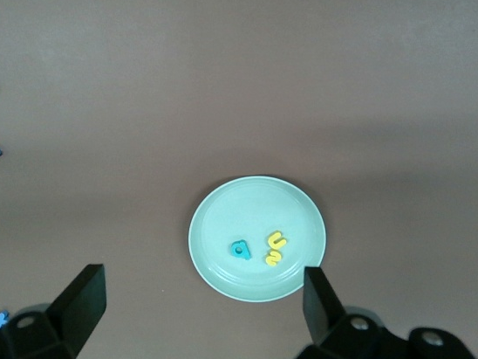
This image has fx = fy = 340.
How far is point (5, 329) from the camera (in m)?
0.102
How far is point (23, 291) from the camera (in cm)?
54.1
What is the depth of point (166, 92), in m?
0.467
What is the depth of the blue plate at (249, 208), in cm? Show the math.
Real size: about 20.0 cm
Opposite edges: (214, 288), (298, 188)
Size in pixels = sqrt((298 - 214)^2 + (288 - 188)^2) = 131 px
Distance = focal length * real size / size in pixels = 340 * 20.0 / 131 = 51.9 cm
